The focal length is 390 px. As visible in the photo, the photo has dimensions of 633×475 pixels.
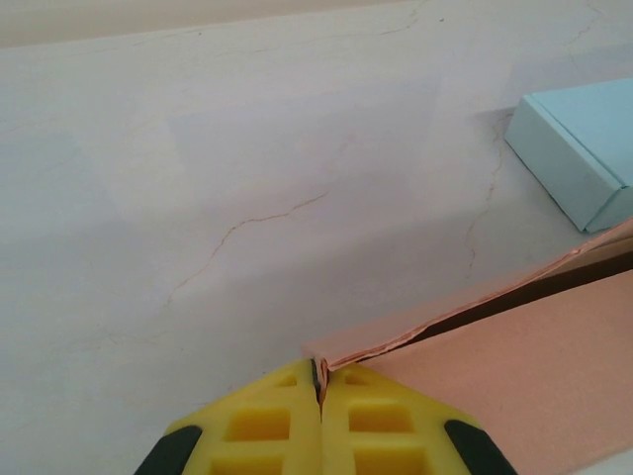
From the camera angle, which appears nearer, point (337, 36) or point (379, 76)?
point (379, 76)

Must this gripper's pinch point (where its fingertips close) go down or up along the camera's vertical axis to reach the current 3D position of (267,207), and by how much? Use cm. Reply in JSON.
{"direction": "up", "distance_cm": 5.6}

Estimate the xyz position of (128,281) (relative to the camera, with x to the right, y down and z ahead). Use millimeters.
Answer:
(-116, 27, 237)

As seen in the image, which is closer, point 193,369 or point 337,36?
point 193,369

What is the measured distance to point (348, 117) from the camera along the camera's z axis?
0.33 metres

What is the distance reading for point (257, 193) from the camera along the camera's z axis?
280mm

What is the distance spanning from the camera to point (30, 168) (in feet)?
0.97

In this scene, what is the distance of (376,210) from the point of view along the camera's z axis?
0.27m

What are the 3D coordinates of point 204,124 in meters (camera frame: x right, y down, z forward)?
(-0.095, -0.095, 0.326)

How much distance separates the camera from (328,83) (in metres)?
0.36

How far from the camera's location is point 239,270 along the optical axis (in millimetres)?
242

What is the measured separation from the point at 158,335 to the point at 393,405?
0.590 feet

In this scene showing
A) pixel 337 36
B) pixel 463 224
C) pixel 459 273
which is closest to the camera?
pixel 459 273

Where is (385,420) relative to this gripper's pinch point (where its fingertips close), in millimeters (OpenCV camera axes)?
(11, -1, -22)

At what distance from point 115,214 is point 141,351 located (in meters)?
0.11

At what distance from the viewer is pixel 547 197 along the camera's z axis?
0.28 meters

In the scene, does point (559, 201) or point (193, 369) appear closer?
point (193, 369)

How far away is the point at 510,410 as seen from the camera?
0.11 meters

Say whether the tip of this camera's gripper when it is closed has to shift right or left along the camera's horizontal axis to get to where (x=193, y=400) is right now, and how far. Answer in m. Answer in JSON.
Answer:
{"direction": "left", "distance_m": 0.064}

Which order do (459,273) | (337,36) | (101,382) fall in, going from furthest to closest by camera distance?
(337,36) → (459,273) → (101,382)

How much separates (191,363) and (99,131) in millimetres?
224

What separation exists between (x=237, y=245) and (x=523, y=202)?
203mm

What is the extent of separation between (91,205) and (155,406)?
0.506 ft

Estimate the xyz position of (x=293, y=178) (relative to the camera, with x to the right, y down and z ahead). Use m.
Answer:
(-0.018, -0.043, 0.289)

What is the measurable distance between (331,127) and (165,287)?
18.4 centimetres

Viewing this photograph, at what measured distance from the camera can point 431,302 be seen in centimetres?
22.7

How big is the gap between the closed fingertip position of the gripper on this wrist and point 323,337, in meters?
0.12
